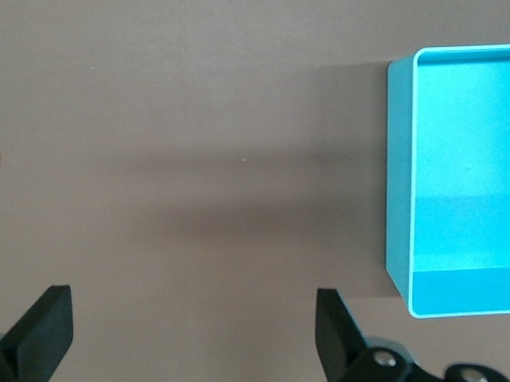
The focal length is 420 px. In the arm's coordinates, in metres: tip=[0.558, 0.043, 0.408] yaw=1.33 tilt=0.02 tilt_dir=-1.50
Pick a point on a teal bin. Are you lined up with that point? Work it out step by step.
Teal bin: pixel (397, 179)
Where the gripper would land: (222, 154)
Offset right in the image ≈ 0.224 m
Offset up in the image ≈ -0.028 m
Image right, in the arm's axes = (cos(yaw), sin(yaw)) = (cos(1.33), sin(1.33)) = (0.238, 0.971)
Image up, in the arm's axes = (-sin(yaw), cos(yaw)) = (-0.971, 0.238)
Move = offset right × image right + offset up × image up = 0.224 × (0.238, 0.971) + (-0.028) × (-0.971, 0.238) = (0.081, 0.211) m
New position = tip + move = (0.558, 0.043) + (0.081, 0.211) = (0.639, 0.254) m
Distance to move = √(0.081² + 0.211²) = 0.226 m
Lined up (within 0.02 m)? 0.226 ≥ 0.02, so no
